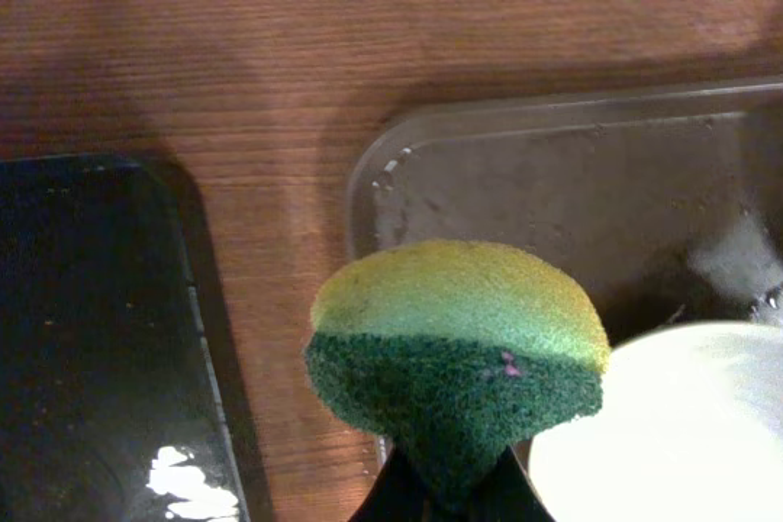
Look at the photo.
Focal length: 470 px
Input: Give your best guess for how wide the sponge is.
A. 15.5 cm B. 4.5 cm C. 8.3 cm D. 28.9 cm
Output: B. 4.5 cm
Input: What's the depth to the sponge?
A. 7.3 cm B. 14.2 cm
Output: A. 7.3 cm
